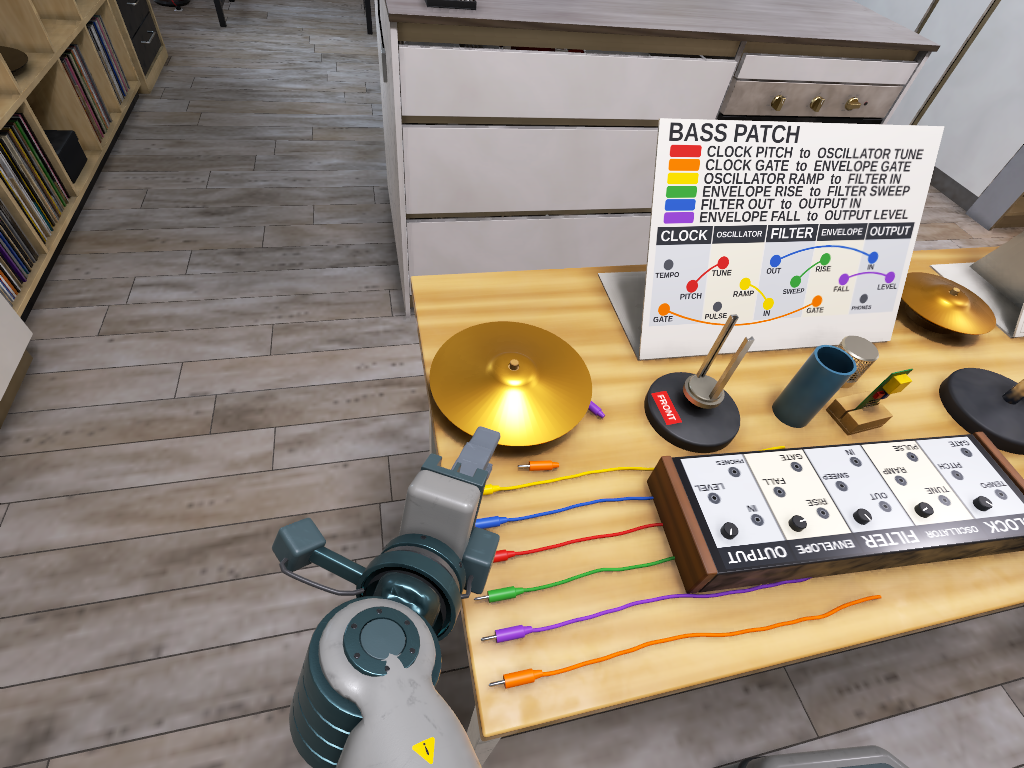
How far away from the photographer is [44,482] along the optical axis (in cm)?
137.6

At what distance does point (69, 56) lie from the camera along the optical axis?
211.7 cm

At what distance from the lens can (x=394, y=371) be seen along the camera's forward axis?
68.86 inches

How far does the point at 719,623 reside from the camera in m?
0.517

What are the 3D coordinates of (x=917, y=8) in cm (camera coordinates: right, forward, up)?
(236.0, 308.8, 218.5)

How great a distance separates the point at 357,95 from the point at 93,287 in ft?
6.190

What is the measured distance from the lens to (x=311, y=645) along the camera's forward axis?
0.275 metres

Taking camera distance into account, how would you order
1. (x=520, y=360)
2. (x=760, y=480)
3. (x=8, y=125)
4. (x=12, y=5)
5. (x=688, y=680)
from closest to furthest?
(x=688, y=680)
(x=760, y=480)
(x=520, y=360)
(x=8, y=125)
(x=12, y=5)

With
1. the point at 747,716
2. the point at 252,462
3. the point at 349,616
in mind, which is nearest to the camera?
the point at 349,616

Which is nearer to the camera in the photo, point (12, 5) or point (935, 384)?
point (935, 384)

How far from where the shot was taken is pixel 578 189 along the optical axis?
5.487ft

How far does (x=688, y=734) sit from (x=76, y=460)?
1.677 meters

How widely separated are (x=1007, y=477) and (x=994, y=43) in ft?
11.187

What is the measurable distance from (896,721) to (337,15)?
16.037 ft

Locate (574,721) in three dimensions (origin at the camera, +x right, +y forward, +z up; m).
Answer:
(0.137, 1.161, -0.738)

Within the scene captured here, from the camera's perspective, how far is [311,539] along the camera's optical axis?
35.2cm

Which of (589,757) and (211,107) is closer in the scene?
(589,757)

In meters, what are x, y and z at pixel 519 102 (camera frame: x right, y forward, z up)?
(0.020, 1.428, 0.757)

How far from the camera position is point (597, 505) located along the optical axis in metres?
0.585

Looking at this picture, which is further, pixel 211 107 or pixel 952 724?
pixel 211 107

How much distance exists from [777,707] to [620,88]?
1.607m

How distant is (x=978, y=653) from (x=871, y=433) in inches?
45.54

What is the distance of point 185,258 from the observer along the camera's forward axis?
78.49 inches
